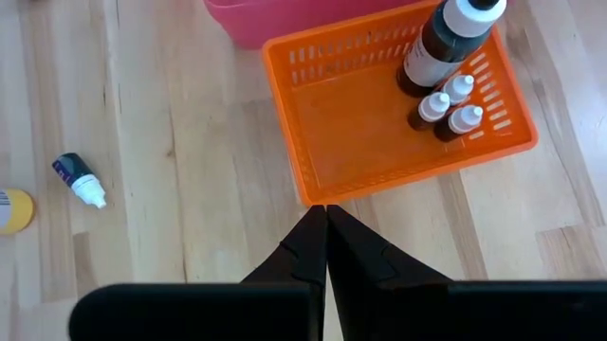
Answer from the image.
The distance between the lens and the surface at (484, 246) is 0.236 meters.
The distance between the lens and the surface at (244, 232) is 0.240 meters.
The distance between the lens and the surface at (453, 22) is 0.167 meters.
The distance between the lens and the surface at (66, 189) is 0.245 meters.
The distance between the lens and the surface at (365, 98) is 0.252 meters.
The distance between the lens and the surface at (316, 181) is 0.241 meters.
